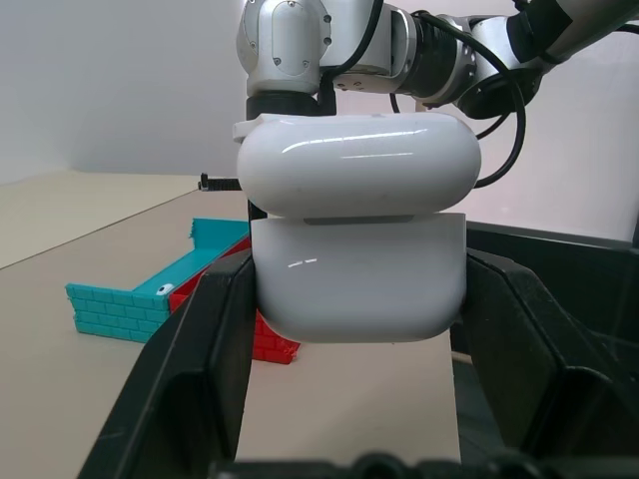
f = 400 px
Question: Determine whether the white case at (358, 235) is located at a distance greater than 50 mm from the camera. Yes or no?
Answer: Yes.

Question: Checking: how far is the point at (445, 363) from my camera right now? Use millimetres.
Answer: 212 mm.

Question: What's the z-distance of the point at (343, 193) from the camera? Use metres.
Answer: 0.076 m.

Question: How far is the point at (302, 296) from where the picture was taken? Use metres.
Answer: 0.086 m.

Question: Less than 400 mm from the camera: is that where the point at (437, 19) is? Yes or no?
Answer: Yes.

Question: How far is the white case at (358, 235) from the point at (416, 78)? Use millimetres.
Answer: 243 mm.

